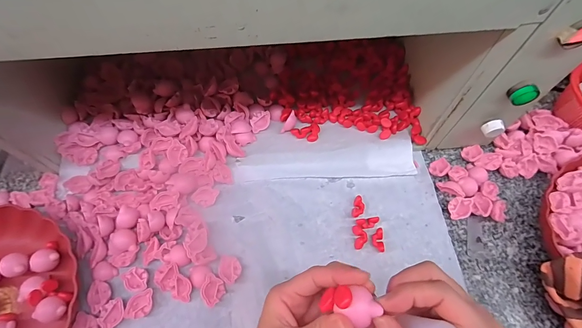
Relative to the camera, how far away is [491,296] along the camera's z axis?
38.2cm

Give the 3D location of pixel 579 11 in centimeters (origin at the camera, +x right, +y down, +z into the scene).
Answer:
(25.1, -13.2, 26.1)

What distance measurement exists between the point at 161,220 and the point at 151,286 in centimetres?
8.2

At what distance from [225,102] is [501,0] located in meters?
0.361

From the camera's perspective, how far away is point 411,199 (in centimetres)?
43.7

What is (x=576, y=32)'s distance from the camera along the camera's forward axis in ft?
0.901

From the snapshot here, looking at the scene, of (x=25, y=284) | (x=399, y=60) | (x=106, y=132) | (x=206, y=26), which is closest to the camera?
(x=206, y=26)

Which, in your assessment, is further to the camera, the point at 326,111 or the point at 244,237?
the point at 326,111

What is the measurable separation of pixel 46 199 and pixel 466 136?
635mm

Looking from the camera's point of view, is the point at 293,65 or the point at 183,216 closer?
the point at 183,216

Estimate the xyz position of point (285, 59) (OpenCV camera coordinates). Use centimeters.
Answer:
(-0.9, -18.1, 52.0)

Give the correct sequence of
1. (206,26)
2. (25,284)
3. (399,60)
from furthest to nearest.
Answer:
(399,60)
(25,284)
(206,26)

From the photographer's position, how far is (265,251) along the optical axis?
0.403 meters

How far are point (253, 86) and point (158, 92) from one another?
0.149m

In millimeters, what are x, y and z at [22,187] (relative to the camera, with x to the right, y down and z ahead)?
(-406, 36, 453)

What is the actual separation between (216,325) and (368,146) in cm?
32.0

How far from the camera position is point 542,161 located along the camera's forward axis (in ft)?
1.506

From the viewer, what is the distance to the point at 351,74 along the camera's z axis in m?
0.523

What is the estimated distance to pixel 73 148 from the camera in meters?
0.437

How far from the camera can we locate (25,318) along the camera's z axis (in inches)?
14.57

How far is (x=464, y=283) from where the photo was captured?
1.280 feet

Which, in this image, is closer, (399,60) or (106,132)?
(106,132)

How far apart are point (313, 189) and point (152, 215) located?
0.730 ft
